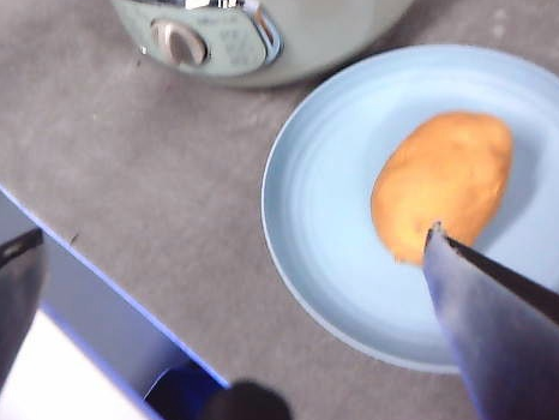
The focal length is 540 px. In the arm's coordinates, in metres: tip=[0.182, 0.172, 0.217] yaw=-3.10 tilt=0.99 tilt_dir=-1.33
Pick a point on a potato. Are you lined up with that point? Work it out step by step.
Potato: pixel (445, 175)
Where the gripper would land if it went straight down: (340, 386)
Offset right in the picture ~ 0.071 m
Offset up in the picture ~ 0.084 m
Picture right, in the arm's axes = (cos(yaw), sin(yaw)) = (cos(-3.10), sin(-3.10)) = (-0.999, -0.042)
Picture up, in the arm's axes = (-sin(yaw), cos(yaw)) = (0.042, -0.999)
Move = offset right * picture right + offset up * picture up = 0.071 * (-0.999, -0.042) + 0.084 * (0.042, -0.999) = (-0.067, -0.087) m
Target = tip + move = (0.182, 0.172) + (-0.067, -0.087) = (0.115, 0.085) m
Length of the move = sqrt((-0.067)**2 + (-0.087)**2) = 0.110 m
Lined up (within 0.02 m)? 0.110 >= 0.02, so no
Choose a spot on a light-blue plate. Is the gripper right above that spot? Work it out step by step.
Light-blue plate: pixel (548, 233)
Where the gripper would land if it went straight down: (340, 386)
Offset right in the picture ~ 0.123 m
Offset up in the picture ~ 0.070 m
Picture right, in the arm's axes = (cos(yaw), sin(yaw)) = (cos(-3.10), sin(-3.10)) = (-0.999, -0.042)
Picture up, in the arm's axes = (-sin(yaw), cos(yaw)) = (0.042, -0.999)
Move = offset right * picture right + offset up * picture up = 0.123 * (-0.999, -0.042) + 0.070 * (0.042, -0.999) = (-0.120, -0.075) m
Target = tip + move = (0.182, 0.172) + (-0.120, -0.075) = (0.062, 0.097) m
Length of the move = sqrt((-0.120)**2 + (-0.075)**2) = 0.142 m
Lined up (within 0.02 m)? 0.142 >= 0.02, so no
